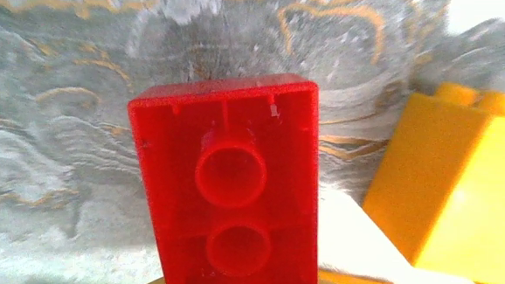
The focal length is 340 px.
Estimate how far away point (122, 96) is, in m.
0.092
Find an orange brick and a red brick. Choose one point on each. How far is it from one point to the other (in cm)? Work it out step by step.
Orange brick: pixel (446, 197), depth ≈ 7.5 cm
Red brick: pixel (233, 223), depth ≈ 6.9 cm
Gap in the image plane ≈ 4.7 cm
Depth gap = 7.5 - 6.9 = 0.6 cm
Straight-line distance = √(gap in the image plane² + depth gap²) = √(4.7² + 0.6²) = 4.7 cm
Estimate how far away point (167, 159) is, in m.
0.064
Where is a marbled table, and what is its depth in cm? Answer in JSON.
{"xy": [62, 135], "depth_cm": 9.4}
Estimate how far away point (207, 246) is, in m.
0.069
